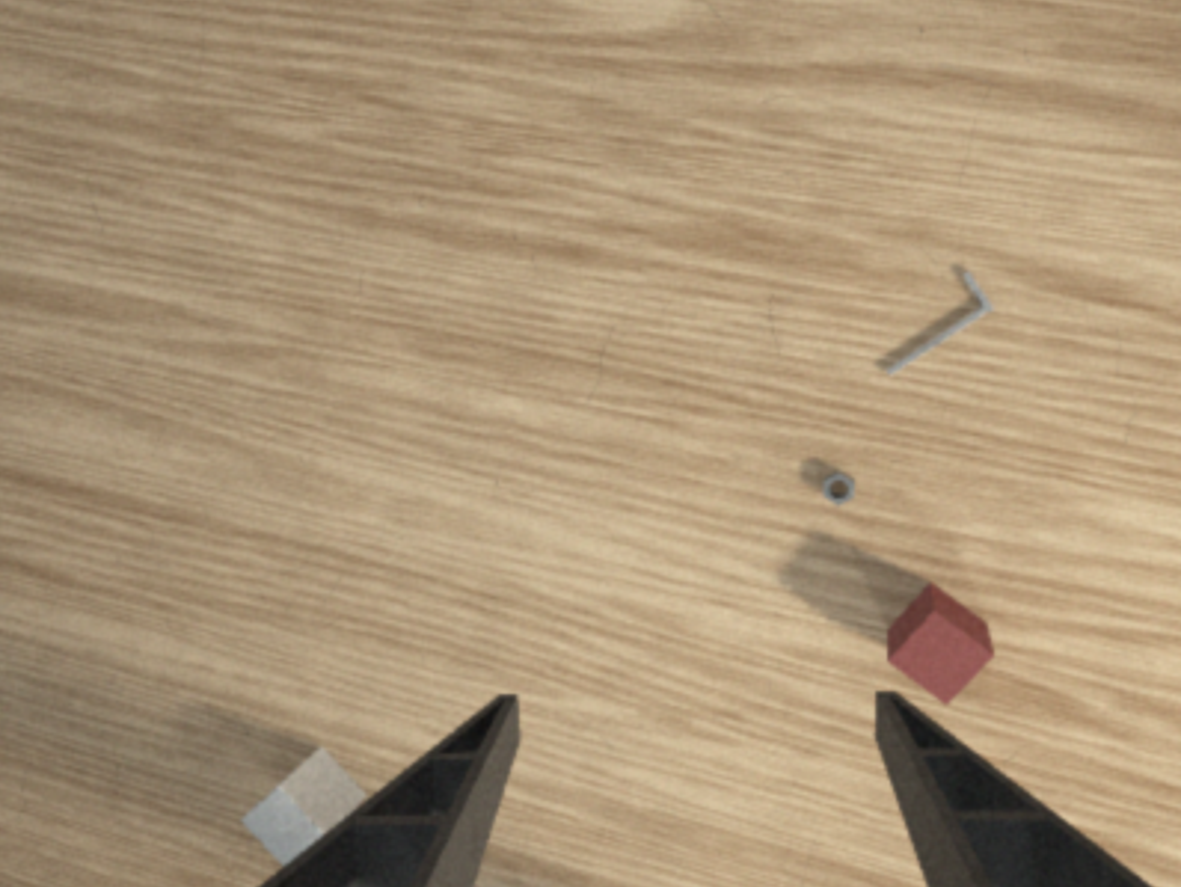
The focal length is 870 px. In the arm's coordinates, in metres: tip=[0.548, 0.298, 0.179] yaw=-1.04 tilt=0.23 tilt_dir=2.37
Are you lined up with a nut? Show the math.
Nut: at (835, 496)
Going straight down, the gripper lands at: (813, 412)
Offset right in the image ≈ 0.011 m
Offset up in the image ≈ -0.037 m
Image right, in the arm's axes = (cos(yaw), sin(yaw)) = (cos(-1.04), sin(-1.04)) = (0.506, -0.862)
Image up, in the arm's axes = (-sin(yaw), cos(yaw)) = (0.862, 0.506)
Move = offset right × image right + offset up × image up = 0.011 × (0.506, -0.862) + (-0.037) × (0.862, 0.506) = (-0.026, -0.028) m
Target = tip + move = (0.548, 0.298) + (-0.026, -0.028) = (0.522, 0.270) m
Distance to move = √((-0.026)² + (-0.028)²) = 0.038 m
Lined up (within 0.02 m)? 0.038 ≥ 0.02, so no
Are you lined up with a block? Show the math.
Block: at (939, 645)
Going straight down, the gripper lands at: (813, 412)
Offset right in the image ≈ 0.056 m
Offset up in the image ≈ -0.090 m
Image right, in the arm's axes = (cos(yaw), sin(yaw)) = (cos(-1.04), sin(-1.04)) = (0.506, -0.862)
Image up, in the arm's axes = (-sin(yaw), cos(yaw)) = (0.862, 0.506)
Move = offset right × image right + offset up × image up = 0.056 × (0.506, -0.862) + (-0.090) × (0.862, 0.506) = (-0.049, -0.094) m
Target = tip + move = (0.548, 0.298) + (-0.049, -0.094) = (0.499, 0.204) m
Distance to move = √((-0.049)² + (-0.094)²) = 0.106 m
Lined up (within 0.02 m)? 0.106 ≥ 0.02, so no
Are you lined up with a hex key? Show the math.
Hex key: at (951, 330)
Going straight down, the gripper lands at: (813, 412)
Offset right in the image ≈ 0.055 m
Offset up in the image ≈ 0.037 m
Image right, in the arm's axes = (cos(yaw), sin(yaw)) = (cos(-1.04), sin(-1.04)) = (0.506, -0.862)
Image up, in the arm's axes = (-sin(yaw), cos(yaw)) = (0.862, 0.506)
Move = offset right × image right + offset up × image up = 0.055 × (0.506, -0.862) + 0.037 × (0.862, 0.506) = (0.060, -0.029) m
Target = tip + move = (0.548, 0.298) + (0.060, -0.029) = (0.608, 0.269) m
Distance to move = √(0.060² + (-0.029)²) = 0.067 m
Lined up (within 0.02 m)? 0.067 ≥ 0.02, so no
